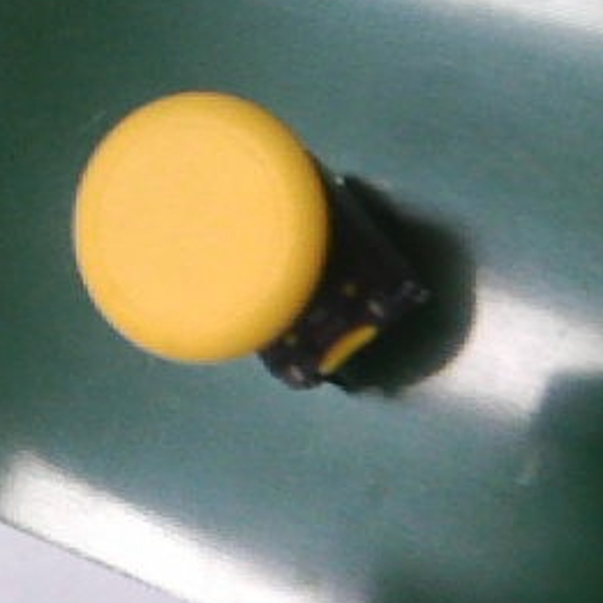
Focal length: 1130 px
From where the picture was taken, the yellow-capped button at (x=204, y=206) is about 16.2 cm away.
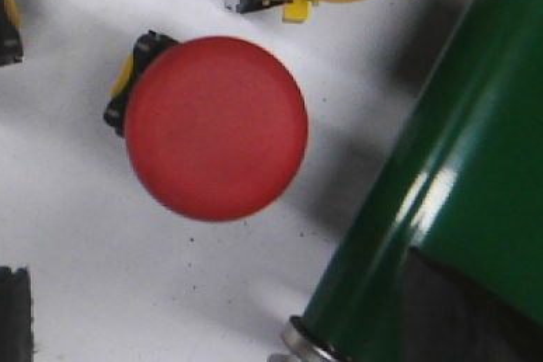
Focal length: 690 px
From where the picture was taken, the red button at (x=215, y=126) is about 14.0 cm away.
